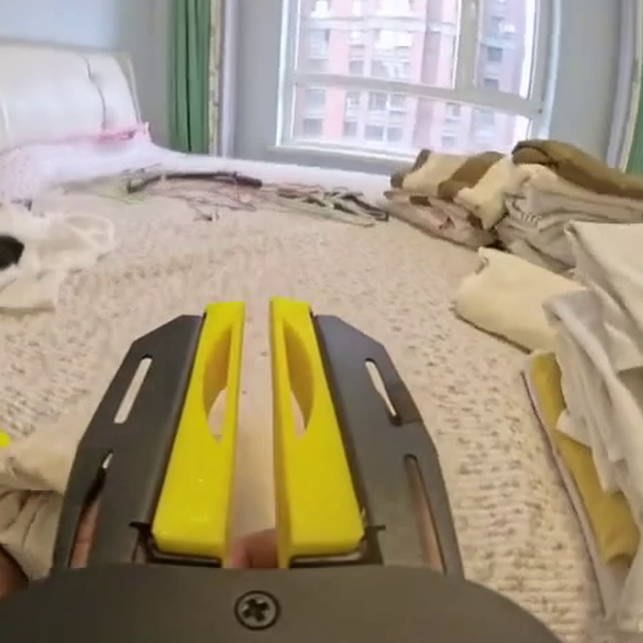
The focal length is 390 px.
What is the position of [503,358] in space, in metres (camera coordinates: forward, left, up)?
(0.562, -0.277, -0.056)

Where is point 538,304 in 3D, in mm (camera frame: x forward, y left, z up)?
(608, -365, 26)

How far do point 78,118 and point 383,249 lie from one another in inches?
64.09

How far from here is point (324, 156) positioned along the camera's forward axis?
103.71 inches

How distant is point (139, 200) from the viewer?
1179 millimetres

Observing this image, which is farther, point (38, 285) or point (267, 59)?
point (267, 59)

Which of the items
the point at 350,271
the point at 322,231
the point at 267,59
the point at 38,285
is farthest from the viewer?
the point at 267,59

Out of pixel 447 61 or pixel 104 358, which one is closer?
pixel 104 358

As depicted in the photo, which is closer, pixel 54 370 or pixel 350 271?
pixel 54 370

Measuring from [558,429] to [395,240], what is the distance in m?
0.738

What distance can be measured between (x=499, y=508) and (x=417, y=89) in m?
2.939

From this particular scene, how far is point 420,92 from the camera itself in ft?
8.353

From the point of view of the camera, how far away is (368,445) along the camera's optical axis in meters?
0.077

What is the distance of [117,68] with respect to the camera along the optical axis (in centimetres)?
178.0

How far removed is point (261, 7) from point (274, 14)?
0.109m

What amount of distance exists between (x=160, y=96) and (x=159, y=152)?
84.6cm

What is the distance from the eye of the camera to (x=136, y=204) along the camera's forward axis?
1130mm

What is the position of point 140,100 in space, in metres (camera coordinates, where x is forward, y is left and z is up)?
(2.178, 1.174, 1.500)

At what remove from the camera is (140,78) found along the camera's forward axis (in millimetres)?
2122

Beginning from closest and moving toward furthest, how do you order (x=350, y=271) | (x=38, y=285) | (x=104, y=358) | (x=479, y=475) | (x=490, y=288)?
(x=479, y=475), (x=104, y=358), (x=38, y=285), (x=490, y=288), (x=350, y=271)

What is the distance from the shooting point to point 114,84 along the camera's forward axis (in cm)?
175.6

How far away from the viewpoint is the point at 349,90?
2.599 m

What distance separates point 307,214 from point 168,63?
6.931ft
